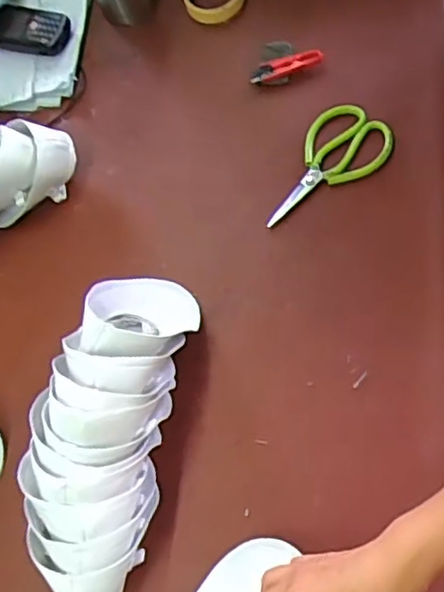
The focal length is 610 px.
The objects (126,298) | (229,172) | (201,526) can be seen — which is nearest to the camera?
(201,526)

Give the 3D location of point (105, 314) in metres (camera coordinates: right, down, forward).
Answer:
(-0.128, 0.021, 0.690)

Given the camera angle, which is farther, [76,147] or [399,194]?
[76,147]

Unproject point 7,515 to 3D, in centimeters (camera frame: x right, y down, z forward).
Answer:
(-22.6, 23.2, 65.2)

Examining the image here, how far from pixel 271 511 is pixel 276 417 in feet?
0.317

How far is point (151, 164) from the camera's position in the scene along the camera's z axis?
809mm

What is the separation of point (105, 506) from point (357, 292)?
0.357 m

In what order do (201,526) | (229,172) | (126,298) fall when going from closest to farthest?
(201,526), (126,298), (229,172)

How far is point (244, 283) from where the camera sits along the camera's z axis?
71.2 centimetres

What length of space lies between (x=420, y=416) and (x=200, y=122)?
47.3 cm

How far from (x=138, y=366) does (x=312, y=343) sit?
0.200 m

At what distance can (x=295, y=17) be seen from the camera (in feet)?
2.726

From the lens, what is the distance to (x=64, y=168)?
30.87 inches

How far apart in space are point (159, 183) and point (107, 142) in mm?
101

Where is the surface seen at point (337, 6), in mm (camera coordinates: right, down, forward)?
(156, -390, 835)

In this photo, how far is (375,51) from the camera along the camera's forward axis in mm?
778

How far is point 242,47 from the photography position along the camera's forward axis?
84.5 cm

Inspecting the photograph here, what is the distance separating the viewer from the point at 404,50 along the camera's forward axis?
775 millimetres

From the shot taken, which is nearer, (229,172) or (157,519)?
(157,519)

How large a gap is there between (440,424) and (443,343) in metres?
0.093

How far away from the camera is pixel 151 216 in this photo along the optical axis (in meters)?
0.771

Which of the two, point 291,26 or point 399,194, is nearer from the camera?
point 399,194

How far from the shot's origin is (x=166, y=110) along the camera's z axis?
84.1 centimetres
